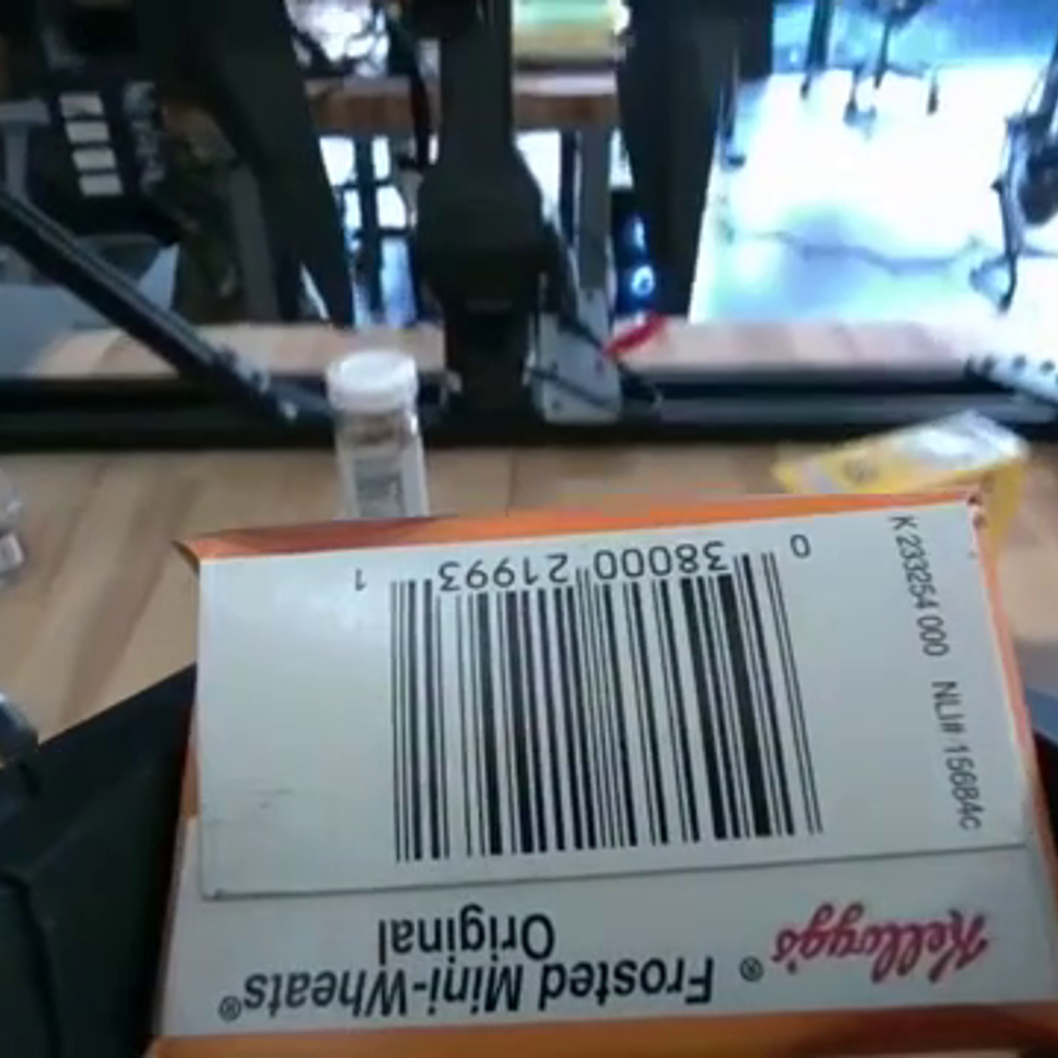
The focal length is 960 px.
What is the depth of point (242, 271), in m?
1.701
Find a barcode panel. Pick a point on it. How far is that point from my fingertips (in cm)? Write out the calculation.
Where the fingertips would meet: pixel (594, 689), depth ≈ 10.9 cm
Barcode panel: pixel (595, 706), depth ≈ 7.3 cm
Forward = object depth − fingertip depth = 7.3 − 10.9 = -3.6 cm
Right of the fingertips ≈ -0.3 cm
Down from the fingertips ≈ -0.5 cm
Distance = √(forward² + right² + down²) = √((-3.6)² + (-0.3)² + (-0.5)²) = 3.6 cm
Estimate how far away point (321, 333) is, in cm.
73.1
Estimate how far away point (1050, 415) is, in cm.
58.2
